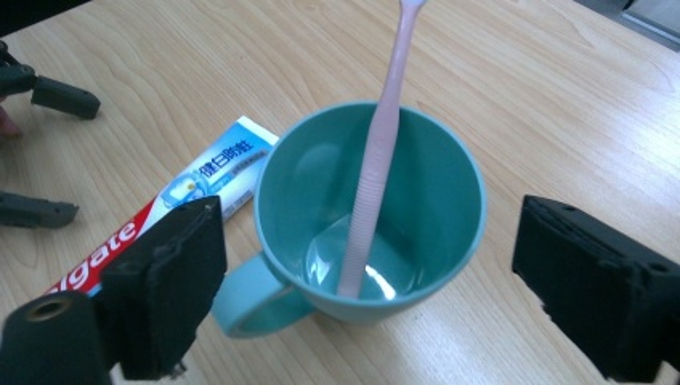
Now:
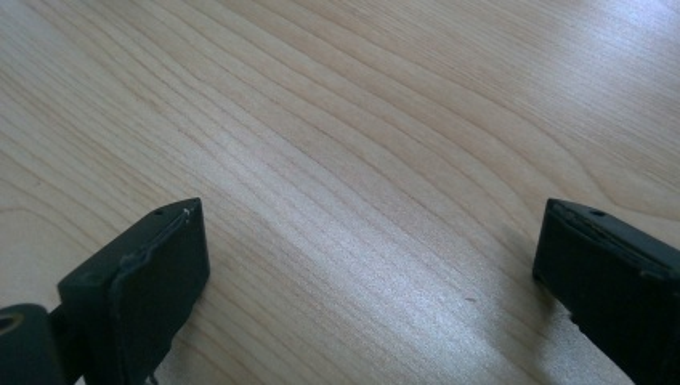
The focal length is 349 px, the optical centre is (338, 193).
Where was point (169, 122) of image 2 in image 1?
out of view
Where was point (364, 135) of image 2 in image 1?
out of view
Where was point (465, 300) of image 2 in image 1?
out of view
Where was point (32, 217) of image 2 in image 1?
out of view
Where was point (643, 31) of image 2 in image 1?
out of view
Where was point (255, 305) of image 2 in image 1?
out of view
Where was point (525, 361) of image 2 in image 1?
out of view
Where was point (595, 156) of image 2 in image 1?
out of view
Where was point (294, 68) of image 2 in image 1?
out of view
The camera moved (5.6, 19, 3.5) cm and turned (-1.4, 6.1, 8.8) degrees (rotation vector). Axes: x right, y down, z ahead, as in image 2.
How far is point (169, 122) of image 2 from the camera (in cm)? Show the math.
In image 1: out of view, so can't triangulate
Depth by eye ~ 12.4 cm
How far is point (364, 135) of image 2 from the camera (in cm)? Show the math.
In image 1: out of view, so can't triangulate
Depth by eye ~ 12.0 cm
